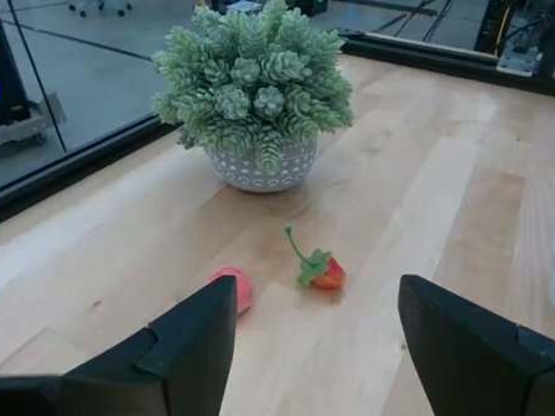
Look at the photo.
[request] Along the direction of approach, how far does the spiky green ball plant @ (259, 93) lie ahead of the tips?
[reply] About 18.2 centimetres along the axis.
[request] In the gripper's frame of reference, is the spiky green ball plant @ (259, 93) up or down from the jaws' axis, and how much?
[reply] It's 4.8 centimetres up.
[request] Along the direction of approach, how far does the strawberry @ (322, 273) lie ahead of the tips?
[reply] About 13.4 centimetres along the axis.
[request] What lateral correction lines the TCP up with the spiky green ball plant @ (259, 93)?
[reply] Roughly 2.8 centimetres to the left.
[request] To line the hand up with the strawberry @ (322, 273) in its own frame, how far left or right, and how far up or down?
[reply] Shift 1.3 centimetres to the right and 6.0 centimetres down.
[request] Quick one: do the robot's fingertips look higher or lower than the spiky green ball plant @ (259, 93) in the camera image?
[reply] In the camera image, the robot's fingertips appear lower than the spiky green ball plant @ (259, 93).
